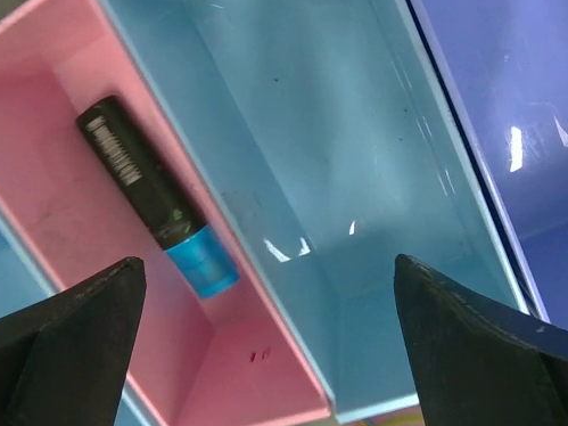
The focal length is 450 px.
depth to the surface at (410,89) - 18.4 centimeters
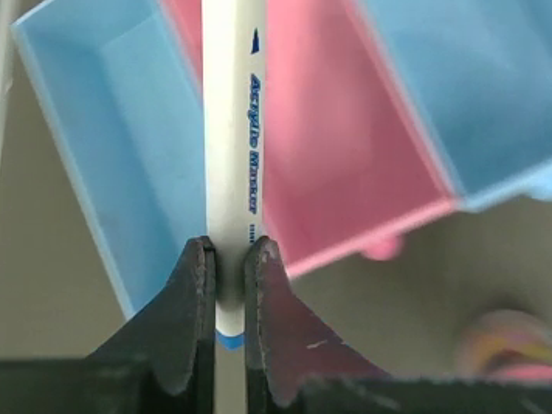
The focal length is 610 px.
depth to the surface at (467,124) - 29.9 centimeters
